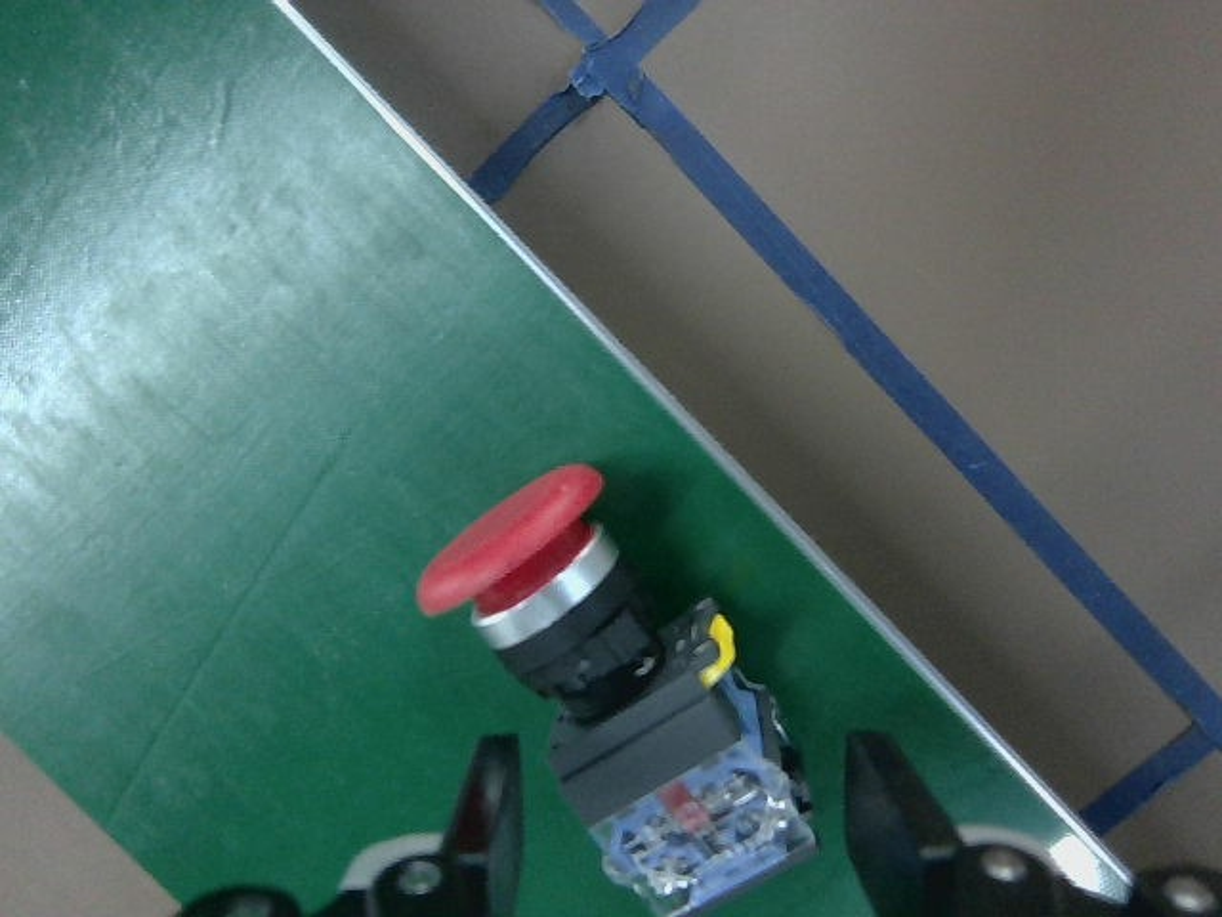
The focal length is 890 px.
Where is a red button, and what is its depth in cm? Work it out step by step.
Location: (510, 553)
Edge pixels: (428, 614), (602, 483)
Size in pixels = sqrt((602 - 428)^2 + (614 - 483)^2) = 218 px
Physical size ≈ 3.9 cm
Distance from the camera = focal length * physical size / size in pixels = 890 * 3.9 / 218 = 15.9 cm
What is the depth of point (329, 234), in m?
0.170
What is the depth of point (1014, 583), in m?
0.240
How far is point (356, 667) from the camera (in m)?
0.181
